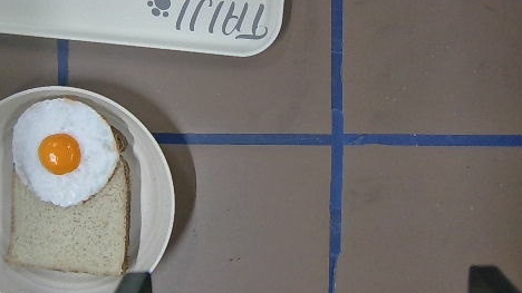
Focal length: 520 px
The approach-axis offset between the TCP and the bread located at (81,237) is 28.5cm.
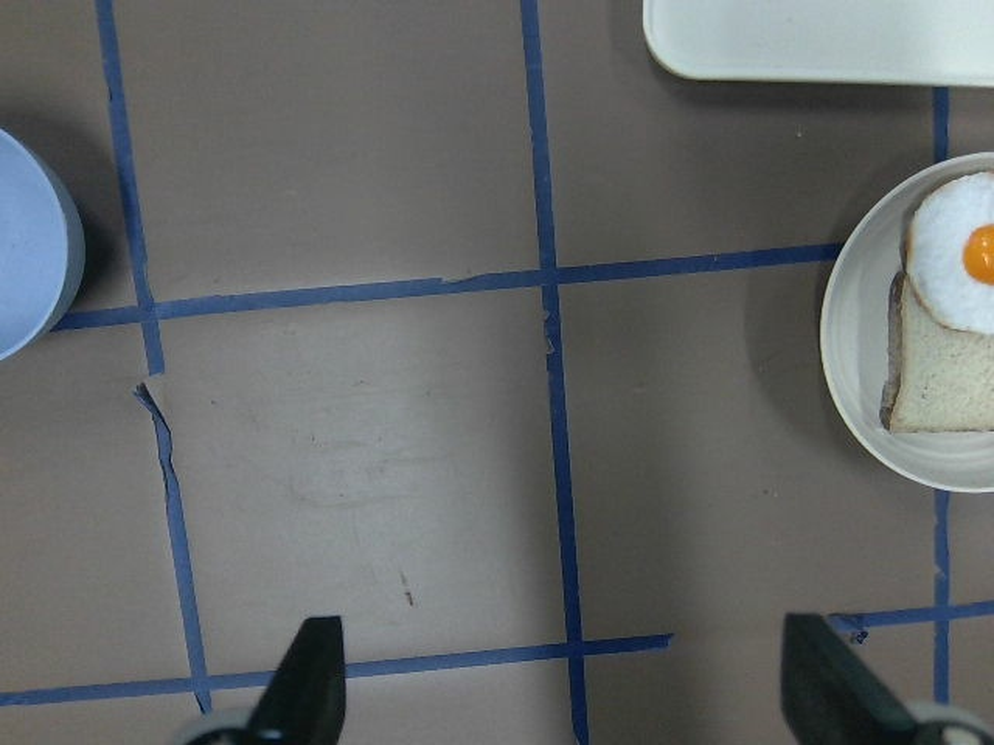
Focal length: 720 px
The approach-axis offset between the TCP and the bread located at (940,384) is 27.6cm.
